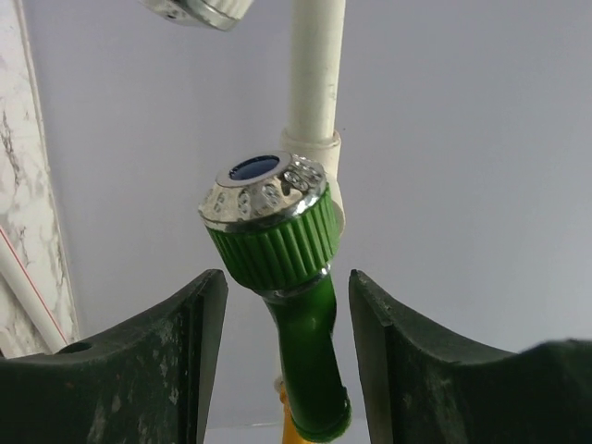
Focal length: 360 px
Prompt: So how far away from us is the point at (212, 125) in this picture? [cm]
Response: 60.5

Prompt: is the camera less than 110 cm away from the point at (437, 142)
Response: Yes

Prompt: I'm wondering how far the point at (212, 125) is from the point at (538, 111). [cm]
Response: 55.7

Prompt: The point at (515, 131) is how far from the camera? [cm]
Response: 62.4

Prompt: What distance separates the point at (45, 54) from the camera? [cm]
Response: 55.9

Prompt: quick q: the point at (459, 231) under 30 cm from the cam?
Response: No

